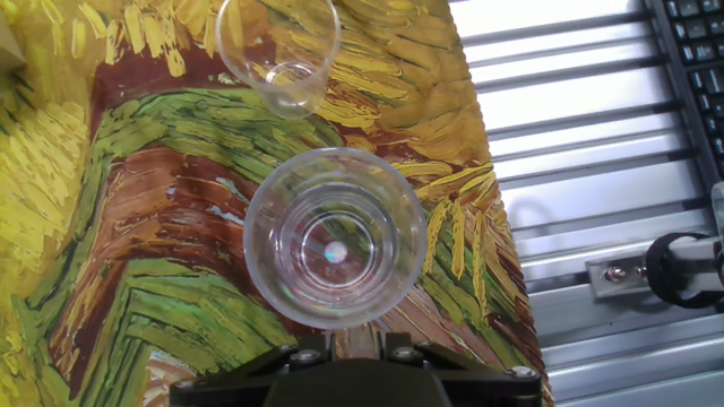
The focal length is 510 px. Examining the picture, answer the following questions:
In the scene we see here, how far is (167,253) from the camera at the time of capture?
375mm

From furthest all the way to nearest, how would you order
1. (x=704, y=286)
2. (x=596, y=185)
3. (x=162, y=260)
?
(x=596, y=185), (x=162, y=260), (x=704, y=286)

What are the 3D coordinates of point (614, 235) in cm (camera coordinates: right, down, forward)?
(19.1, 2.8, 39.3)

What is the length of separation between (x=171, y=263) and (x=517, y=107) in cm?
28.9

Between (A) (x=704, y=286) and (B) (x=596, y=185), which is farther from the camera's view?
(B) (x=596, y=185)

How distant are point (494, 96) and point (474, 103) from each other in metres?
0.02

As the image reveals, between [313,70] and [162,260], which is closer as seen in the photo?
[162,260]

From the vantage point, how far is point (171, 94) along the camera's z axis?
0.39 m

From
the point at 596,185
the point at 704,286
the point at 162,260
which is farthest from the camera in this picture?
the point at 596,185

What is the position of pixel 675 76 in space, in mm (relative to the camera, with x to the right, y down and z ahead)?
(245, -97, 406)

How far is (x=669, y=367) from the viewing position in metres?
0.38

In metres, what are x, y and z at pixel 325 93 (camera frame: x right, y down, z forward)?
(-0.031, -0.082, 0.398)

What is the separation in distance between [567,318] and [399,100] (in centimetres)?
20.7

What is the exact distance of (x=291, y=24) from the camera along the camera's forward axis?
1.333ft

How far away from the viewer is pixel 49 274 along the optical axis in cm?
36.9

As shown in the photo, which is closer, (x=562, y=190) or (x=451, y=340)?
(x=451, y=340)

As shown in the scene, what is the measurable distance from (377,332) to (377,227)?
0.08 m

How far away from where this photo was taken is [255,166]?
38.9 cm

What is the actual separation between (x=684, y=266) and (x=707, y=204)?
0.10 metres

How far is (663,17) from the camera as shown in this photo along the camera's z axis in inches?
15.98

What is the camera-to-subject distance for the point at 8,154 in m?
0.38

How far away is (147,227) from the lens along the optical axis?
377 mm

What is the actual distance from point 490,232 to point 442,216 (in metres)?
0.04
